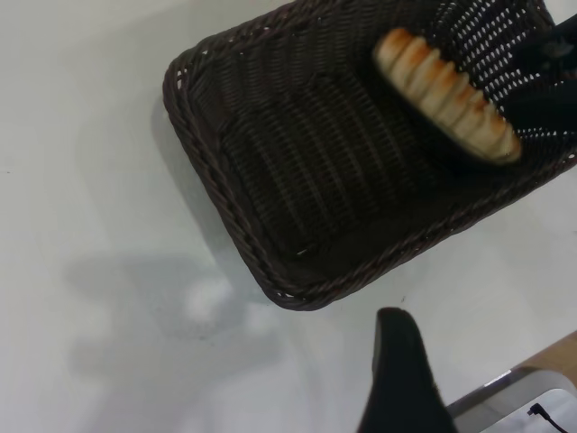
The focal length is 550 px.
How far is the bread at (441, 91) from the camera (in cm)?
45.2
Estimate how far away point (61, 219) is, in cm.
44.2
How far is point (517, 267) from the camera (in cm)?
53.3
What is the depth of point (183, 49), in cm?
47.9
